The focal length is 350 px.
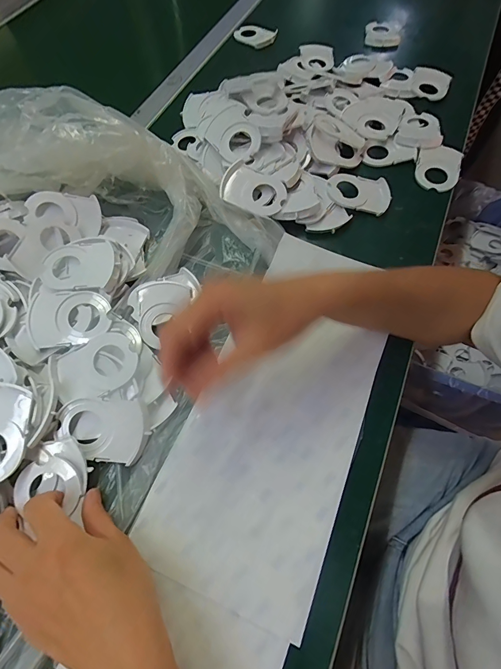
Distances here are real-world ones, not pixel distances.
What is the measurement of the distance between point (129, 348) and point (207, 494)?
0.495 feet

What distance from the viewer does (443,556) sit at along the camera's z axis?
1.161 ft

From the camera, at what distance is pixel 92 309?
0.353 m

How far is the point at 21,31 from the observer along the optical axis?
1.003 meters

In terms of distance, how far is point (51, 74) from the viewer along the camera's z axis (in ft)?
3.550

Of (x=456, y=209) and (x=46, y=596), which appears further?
(x=456, y=209)

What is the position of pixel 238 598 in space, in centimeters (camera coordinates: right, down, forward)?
(-0.9, 20.3, 26.8)

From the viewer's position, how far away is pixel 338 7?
87.5 cm

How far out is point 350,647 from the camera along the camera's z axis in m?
0.387

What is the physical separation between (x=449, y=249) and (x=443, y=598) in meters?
0.775

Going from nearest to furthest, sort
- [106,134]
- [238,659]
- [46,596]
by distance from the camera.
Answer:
[46,596], [238,659], [106,134]

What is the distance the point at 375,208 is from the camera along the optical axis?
441mm

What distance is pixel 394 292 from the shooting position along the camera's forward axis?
0.945 feet

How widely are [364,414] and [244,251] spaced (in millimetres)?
225

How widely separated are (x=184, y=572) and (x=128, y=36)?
4.341 ft

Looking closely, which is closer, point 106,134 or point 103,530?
point 103,530

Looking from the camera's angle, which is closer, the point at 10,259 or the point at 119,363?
the point at 119,363

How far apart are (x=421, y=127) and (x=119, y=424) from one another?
1.820ft

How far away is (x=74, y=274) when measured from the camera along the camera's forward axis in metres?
0.368

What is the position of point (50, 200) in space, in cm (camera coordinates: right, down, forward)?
(-23.0, -15.3, 40.1)

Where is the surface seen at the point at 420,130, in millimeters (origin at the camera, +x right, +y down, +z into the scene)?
(240, -288, 495)

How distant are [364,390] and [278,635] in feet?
0.682

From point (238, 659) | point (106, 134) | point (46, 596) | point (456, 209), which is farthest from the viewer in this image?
point (456, 209)
